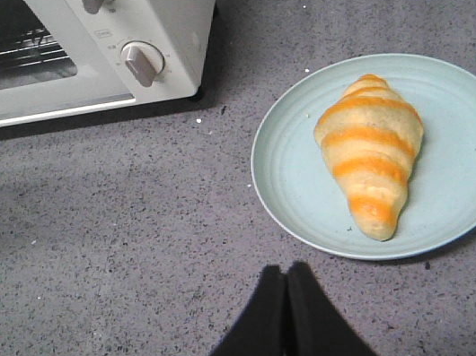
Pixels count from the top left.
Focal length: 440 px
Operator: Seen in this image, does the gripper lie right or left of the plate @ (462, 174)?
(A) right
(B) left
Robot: B
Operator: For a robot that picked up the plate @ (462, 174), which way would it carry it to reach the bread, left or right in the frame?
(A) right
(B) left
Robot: B
